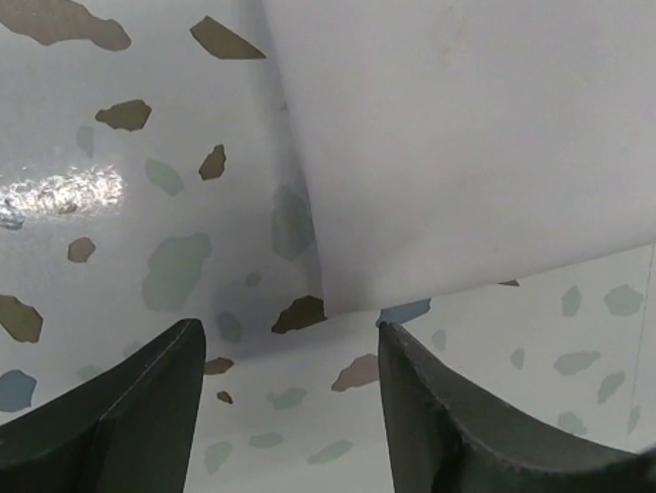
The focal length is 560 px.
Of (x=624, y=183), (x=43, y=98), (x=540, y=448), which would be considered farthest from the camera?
(x=624, y=183)

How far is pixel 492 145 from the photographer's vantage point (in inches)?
6.24

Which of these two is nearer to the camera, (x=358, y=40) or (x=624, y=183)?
(x=358, y=40)

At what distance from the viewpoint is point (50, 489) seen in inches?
2.40

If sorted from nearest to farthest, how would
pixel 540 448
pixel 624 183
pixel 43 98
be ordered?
1. pixel 540 448
2. pixel 43 98
3. pixel 624 183

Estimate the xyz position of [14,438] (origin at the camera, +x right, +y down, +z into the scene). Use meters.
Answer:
(-0.042, 0.026, 0.073)

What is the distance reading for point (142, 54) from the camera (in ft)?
0.438

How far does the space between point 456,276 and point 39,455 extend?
133 mm

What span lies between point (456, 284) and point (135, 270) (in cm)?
9.7

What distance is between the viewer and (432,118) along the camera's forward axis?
152 mm

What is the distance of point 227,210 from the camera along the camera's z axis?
153 millimetres

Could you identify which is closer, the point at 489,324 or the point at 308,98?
the point at 308,98

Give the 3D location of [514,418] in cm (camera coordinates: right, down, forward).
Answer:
(2.9, 2.6, 8.5)

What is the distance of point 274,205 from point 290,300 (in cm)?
3.1

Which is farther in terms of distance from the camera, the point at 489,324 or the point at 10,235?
the point at 489,324

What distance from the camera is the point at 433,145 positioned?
0.510ft

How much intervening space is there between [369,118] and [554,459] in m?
0.105

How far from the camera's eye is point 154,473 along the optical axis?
0.100m

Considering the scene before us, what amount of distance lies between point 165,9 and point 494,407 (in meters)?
0.113

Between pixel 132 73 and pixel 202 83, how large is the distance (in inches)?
0.67

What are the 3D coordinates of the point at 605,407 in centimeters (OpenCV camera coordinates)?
(10.4, 6.0, 20.8)

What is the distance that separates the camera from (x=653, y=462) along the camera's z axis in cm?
3.6

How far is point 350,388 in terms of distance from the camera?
0.184 meters
